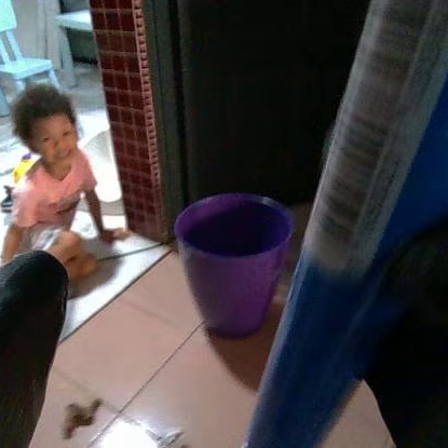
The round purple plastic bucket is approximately 224 millimeters in width.
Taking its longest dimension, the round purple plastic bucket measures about 330 millimeters.
